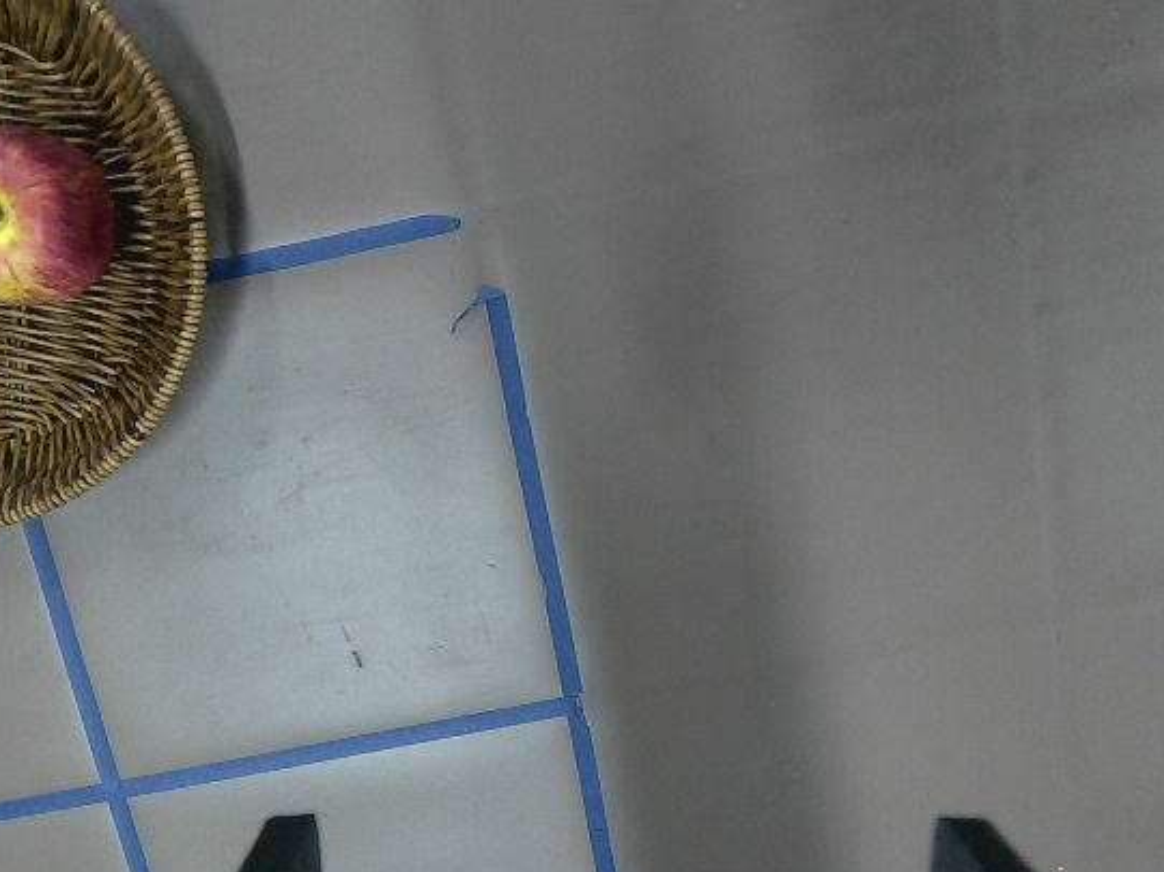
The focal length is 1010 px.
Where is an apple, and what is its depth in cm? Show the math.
Pixel: (11, 199)
Opposite edges: (15, 125), (15, 302)
Apparent size = 302 - 125 = 177 px
Real size: about 6.7 cm
Depth = focal length * real size / apparent size = 1010 * 6.7 / 177 = 38.2 cm
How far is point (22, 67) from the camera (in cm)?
43.5
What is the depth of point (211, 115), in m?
0.439
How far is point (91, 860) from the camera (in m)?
0.526
